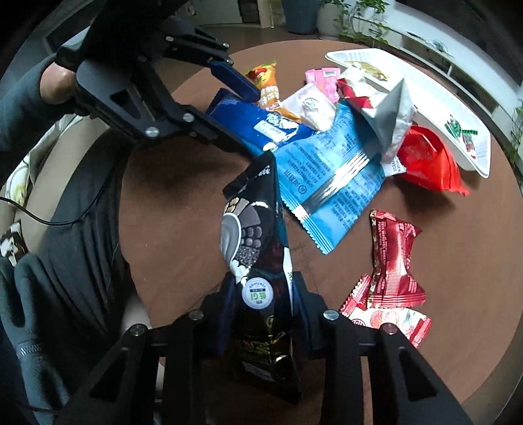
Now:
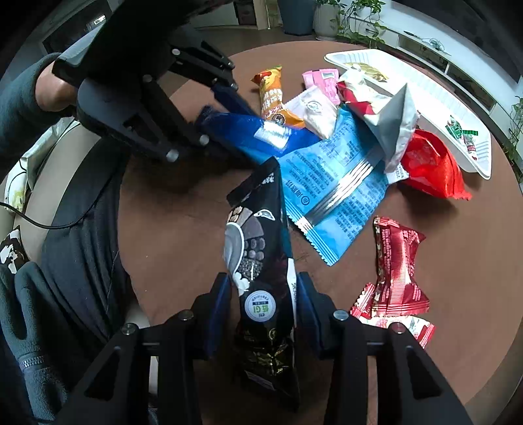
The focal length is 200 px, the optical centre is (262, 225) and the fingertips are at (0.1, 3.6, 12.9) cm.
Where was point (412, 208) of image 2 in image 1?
[408, 201]
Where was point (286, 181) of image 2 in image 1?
[284, 170]
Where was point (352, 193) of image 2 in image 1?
[348, 183]
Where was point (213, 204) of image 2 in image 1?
[210, 196]
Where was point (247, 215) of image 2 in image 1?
[244, 205]
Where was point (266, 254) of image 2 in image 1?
[262, 242]
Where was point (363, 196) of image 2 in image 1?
[359, 187]
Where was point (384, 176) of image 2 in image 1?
[380, 167]
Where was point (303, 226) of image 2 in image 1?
[300, 215]
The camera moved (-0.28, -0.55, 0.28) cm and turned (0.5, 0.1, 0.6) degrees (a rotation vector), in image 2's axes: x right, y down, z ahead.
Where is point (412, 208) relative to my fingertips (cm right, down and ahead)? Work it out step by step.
Match in image 1: (408, 201)
Lens distortion: too large to triangulate
Estimated depth ≈ 12.7 cm
Right of the camera ≈ 12.0 cm
Down from the camera ≈ -1.4 cm
From the fingertips = (right, down, depth) − fingertips = (12.0, -1.4, 12.7) − (0.1, 3.6, 12.9) = (11.9, -5.0, -0.2) cm
Between the fingers? no
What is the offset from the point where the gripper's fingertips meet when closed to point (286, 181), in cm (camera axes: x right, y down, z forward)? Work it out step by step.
Match in image 1: (284, 170)
Lens distortion: small
With the camera's turn undone = (284, 170) rotated by (-0.5, -0.1, -0.6) degrees = (283, 172)
Shift in y = 172 − 181 = -9 px, too small to triangulate
Estimated depth ≈ 12.7 cm
Right of the camera = (x − centre x) × depth / focal length = (286 − 262) × 12.7 / 200 = 1.5 cm
Down from the camera = (y − centre y) × depth / focal length = (181 − 225) × 12.7 / 200 = -2.8 cm
From the fingertips = (right, down, depth) − fingertips = (1.5, -2.8, 12.7) − (0.1, 3.6, 12.9) = (1.4, -6.4, -0.2) cm
Between the fingers? no
